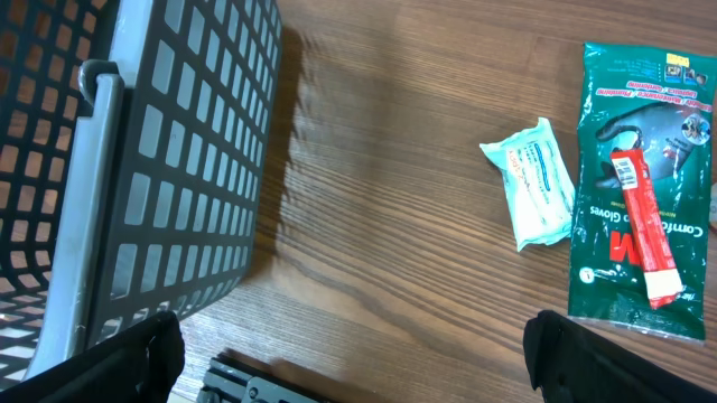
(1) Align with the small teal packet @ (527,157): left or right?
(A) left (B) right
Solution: (B) right
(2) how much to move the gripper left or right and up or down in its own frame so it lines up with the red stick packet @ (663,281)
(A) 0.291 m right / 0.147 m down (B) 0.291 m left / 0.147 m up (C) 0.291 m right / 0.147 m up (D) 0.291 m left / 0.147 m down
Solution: (A) 0.291 m right / 0.147 m down
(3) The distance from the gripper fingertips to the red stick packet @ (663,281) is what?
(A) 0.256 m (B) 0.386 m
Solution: (B) 0.386 m
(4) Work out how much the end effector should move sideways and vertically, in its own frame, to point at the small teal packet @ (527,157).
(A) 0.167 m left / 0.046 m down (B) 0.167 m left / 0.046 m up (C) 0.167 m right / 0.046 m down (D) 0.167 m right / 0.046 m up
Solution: (C) 0.167 m right / 0.046 m down
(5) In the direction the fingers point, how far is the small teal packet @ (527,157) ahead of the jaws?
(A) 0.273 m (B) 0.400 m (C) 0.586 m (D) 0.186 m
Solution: (A) 0.273 m
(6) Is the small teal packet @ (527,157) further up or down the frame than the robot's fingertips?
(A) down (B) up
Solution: (B) up
